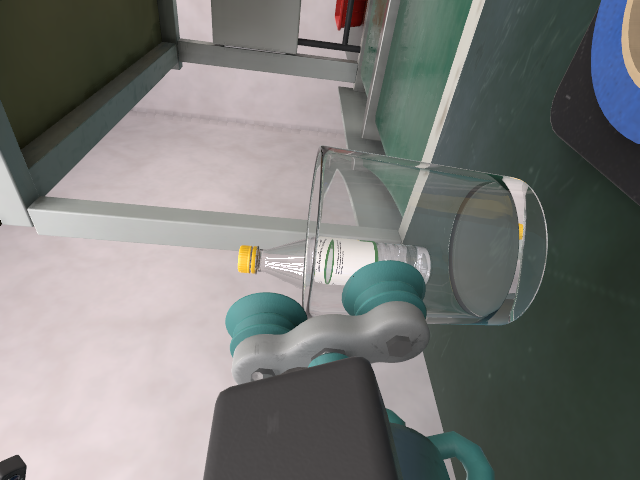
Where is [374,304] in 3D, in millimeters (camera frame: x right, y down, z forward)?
(19, 22, 133)

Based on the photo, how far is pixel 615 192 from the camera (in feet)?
0.648

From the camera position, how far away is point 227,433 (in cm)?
6.8

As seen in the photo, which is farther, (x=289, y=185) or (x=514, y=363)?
(x=289, y=185)

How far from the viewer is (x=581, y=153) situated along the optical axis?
0.199 metres

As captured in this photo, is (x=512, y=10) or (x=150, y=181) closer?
(x=512, y=10)

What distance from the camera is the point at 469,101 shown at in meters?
0.374

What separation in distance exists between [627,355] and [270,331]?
0.172m

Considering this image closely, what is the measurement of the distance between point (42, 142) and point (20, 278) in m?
1.822

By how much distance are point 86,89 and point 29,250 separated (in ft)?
6.137

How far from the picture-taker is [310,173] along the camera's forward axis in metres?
3.148

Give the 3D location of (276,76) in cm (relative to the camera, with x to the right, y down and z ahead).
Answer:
(-39.4, -147.9, 347.8)

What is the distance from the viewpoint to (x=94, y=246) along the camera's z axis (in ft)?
7.208

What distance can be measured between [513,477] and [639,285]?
0.161 m

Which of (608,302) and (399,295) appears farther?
(608,302)

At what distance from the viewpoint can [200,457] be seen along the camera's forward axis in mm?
1419

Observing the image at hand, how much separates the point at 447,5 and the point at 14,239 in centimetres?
254.3

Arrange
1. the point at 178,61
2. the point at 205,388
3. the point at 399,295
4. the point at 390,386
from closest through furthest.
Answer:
the point at 399,295 → the point at 178,61 → the point at 205,388 → the point at 390,386

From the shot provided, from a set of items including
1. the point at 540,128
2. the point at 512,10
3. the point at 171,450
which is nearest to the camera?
the point at 540,128

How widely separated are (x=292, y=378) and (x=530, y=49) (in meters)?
0.310

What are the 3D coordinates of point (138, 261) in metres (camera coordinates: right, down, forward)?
(-1.014, 0.120, 2.148)

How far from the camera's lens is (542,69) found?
10.46 inches

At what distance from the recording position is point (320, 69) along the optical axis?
109.3cm
